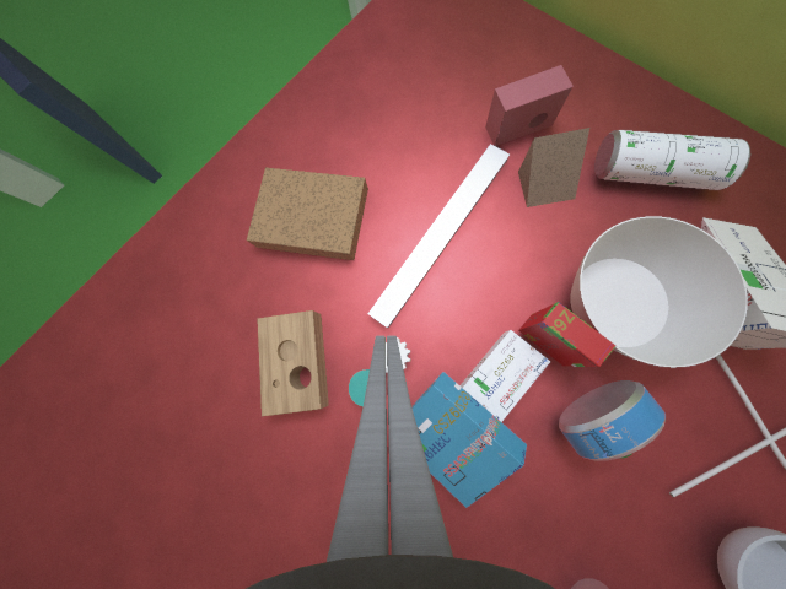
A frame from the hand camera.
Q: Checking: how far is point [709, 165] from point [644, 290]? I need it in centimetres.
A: 14.4 centimetres.
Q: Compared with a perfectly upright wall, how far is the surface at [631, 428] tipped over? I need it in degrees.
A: 86°.
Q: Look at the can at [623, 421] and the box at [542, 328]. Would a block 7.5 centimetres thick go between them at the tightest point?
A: No.
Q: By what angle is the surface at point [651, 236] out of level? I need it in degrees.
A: 75°.
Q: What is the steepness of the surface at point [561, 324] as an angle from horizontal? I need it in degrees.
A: 0°.
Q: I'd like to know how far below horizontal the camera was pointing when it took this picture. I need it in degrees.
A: 77°.
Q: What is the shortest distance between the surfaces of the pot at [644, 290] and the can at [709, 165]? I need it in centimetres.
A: 7.6 centimetres.
